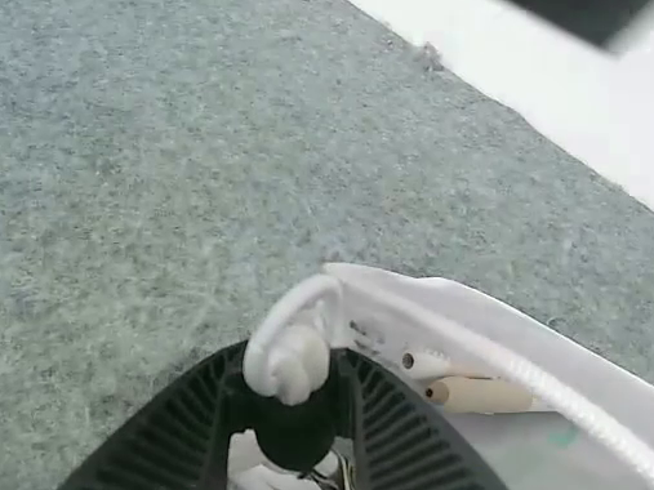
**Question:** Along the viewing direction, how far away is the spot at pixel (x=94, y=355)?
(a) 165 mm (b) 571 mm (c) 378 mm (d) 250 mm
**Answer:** d

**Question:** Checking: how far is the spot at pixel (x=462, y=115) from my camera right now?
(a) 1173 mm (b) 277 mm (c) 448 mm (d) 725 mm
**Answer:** c

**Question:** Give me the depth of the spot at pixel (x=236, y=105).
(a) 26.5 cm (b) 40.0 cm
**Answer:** b

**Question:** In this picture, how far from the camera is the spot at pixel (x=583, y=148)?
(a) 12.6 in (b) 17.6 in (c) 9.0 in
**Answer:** b

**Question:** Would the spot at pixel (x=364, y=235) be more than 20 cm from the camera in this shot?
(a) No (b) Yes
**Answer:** b

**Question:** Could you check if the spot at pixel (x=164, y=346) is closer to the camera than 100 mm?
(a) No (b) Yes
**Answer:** a

